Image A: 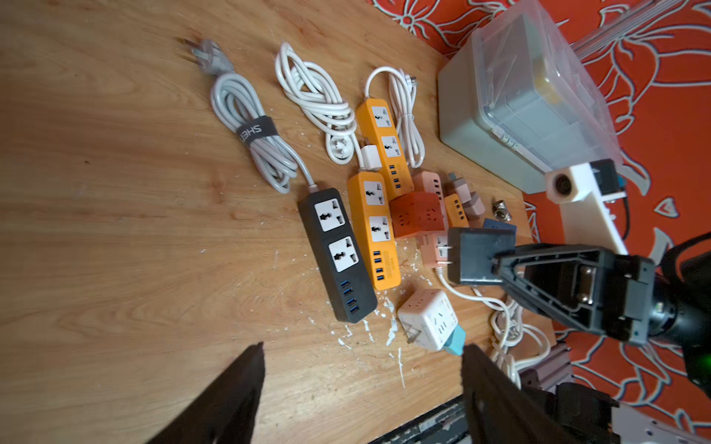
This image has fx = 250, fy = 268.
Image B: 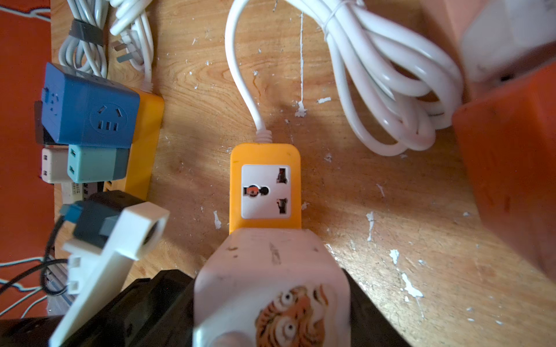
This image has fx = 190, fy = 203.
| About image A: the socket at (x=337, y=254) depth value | 305 millimetres. |
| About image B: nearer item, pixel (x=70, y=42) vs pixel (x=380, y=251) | Pixel (x=380, y=251). |
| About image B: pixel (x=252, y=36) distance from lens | 181 millimetres. |
